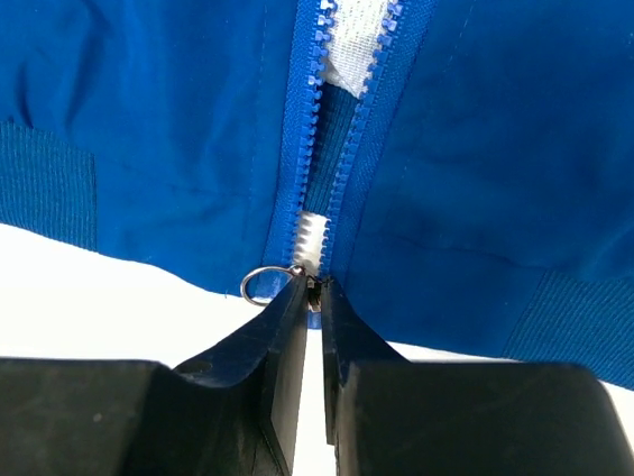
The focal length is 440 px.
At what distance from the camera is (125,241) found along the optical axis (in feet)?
0.504

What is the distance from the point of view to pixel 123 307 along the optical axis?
173 millimetres

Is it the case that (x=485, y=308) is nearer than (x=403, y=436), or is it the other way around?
(x=403, y=436)

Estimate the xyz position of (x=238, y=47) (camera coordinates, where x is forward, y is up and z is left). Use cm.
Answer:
(11.0, 4.8, 2.0)

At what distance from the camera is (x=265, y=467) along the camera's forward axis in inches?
3.26

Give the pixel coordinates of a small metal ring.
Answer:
(263,286)

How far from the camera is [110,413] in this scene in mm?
33

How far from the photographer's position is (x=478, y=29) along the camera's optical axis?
10.1cm

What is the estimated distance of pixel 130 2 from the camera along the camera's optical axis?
4.24 inches

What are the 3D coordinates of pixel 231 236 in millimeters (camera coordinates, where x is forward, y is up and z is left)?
(143, 1, 27)

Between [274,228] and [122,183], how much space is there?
0.164 ft

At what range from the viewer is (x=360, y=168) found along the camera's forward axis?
0.125 meters

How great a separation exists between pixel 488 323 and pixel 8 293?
18.4cm

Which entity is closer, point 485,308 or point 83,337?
point 485,308

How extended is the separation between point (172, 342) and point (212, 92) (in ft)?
0.346

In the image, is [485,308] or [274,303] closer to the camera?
[274,303]

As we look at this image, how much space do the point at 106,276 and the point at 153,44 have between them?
94 mm

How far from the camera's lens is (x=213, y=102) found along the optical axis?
11.7 centimetres
